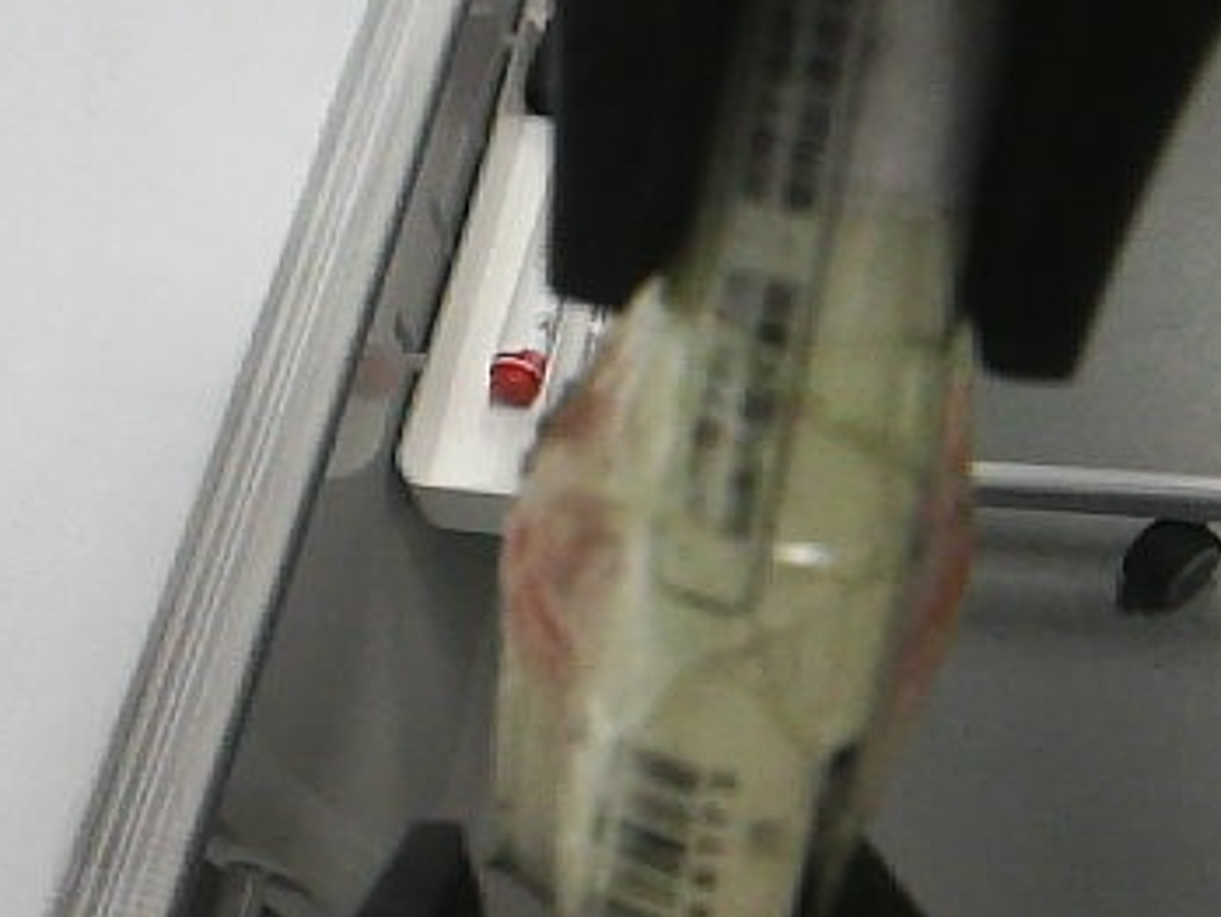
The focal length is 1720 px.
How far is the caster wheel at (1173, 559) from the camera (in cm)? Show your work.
Physical span ≈ 7.8 cm
Edge pixels: (1123, 609), (1205, 528)
Span in pixels = √((1205 - 1123)² + (609 - 528)²) = 115 px
Depth = focal length × physical span / span in pixels = 1720 × 7.8 / 115 = 116.7 cm
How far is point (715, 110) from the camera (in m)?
0.082
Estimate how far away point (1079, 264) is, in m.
0.083
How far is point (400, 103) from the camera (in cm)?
34.6
